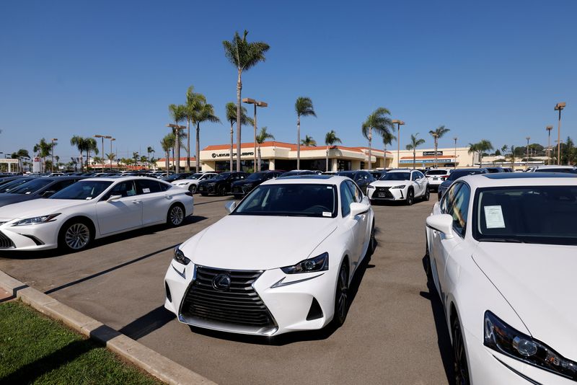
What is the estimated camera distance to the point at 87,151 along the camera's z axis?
6988 cm

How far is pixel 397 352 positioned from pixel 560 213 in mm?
1950

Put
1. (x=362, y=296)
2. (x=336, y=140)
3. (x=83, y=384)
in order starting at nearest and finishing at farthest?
1. (x=83, y=384)
2. (x=362, y=296)
3. (x=336, y=140)

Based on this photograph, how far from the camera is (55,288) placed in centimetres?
513

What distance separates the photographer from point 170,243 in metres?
7.89

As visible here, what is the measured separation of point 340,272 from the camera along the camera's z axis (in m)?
3.67

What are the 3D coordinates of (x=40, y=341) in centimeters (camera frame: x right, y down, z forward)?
(-245, 147, 339)

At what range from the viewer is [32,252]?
7289 mm

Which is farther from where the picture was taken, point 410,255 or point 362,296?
point 410,255

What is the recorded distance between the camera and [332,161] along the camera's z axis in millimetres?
50938

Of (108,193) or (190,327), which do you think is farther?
(108,193)

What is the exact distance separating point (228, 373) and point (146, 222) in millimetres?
6777

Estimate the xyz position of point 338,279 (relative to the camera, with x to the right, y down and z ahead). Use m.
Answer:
(0.52, 0.91, 3.59)

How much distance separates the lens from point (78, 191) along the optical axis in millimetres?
8047

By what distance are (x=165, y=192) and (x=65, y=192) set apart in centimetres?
237

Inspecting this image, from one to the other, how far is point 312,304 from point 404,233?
6206 mm

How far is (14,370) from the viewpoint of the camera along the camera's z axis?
2914 millimetres

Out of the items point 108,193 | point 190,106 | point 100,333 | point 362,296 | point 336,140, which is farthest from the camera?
point 336,140

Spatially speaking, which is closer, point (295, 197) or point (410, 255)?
point (295, 197)

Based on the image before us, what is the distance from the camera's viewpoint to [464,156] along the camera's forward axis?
79250mm

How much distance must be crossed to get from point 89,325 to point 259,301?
1992 millimetres

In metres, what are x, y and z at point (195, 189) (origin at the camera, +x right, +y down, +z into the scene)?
(-6.58, -0.23, 24.38)

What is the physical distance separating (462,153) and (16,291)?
87.1 meters
